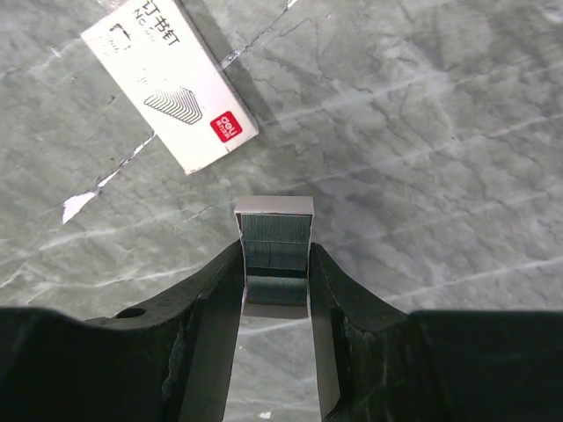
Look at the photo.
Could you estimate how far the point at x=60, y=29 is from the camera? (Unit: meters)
0.117 m, roughly.

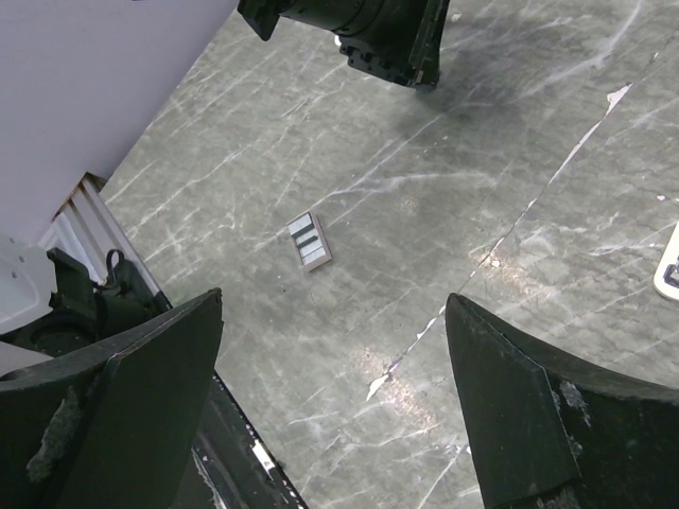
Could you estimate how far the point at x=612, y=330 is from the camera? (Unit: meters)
0.286 m, roughly.

